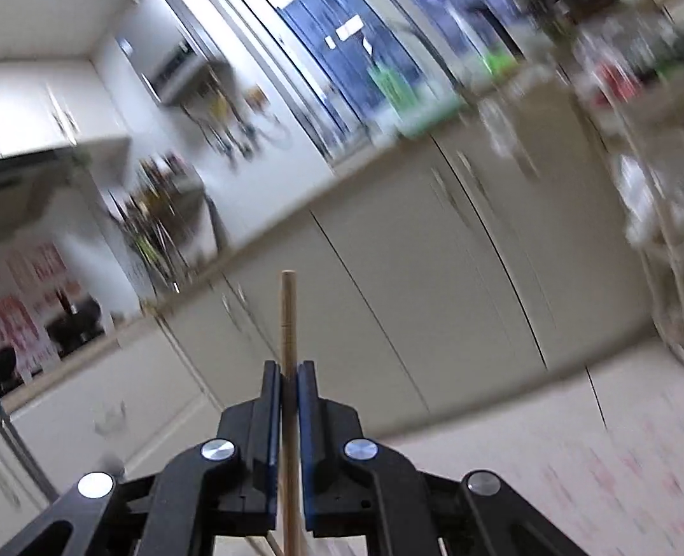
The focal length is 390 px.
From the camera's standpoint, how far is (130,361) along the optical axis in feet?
3.87

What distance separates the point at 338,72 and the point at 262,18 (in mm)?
480

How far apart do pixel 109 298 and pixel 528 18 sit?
2340 millimetres

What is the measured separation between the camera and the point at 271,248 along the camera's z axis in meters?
1.11

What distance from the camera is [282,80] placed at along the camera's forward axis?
1508 mm

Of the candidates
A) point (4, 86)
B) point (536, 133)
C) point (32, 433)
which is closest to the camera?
point (536, 133)

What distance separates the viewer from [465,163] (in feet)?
2.81

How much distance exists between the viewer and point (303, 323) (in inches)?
45.93

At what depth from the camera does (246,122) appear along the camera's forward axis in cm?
157.5

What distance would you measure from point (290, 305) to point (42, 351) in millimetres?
1775

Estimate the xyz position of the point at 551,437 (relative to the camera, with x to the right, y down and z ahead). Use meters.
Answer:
(0.527, 0.385, 0.807)

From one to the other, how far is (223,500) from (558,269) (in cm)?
98.1

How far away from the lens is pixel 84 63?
163.3 centimetres

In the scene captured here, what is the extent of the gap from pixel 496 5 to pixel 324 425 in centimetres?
171.4

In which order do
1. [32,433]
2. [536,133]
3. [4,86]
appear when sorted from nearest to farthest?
[536,133] → [32,433] → [4,86]

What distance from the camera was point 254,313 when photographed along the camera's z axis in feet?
3.97

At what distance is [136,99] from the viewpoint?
1685 millimetres

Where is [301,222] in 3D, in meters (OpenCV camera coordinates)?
(-0.108, -0.150, 1.056)

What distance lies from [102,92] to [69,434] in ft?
5.87

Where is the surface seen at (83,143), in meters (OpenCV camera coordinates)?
(-1.214, -0.655, 1.488)

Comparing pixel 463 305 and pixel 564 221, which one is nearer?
pixel 564 221

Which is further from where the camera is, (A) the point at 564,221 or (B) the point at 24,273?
(B) the point at 24,273

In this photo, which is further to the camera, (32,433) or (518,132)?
(32,433)
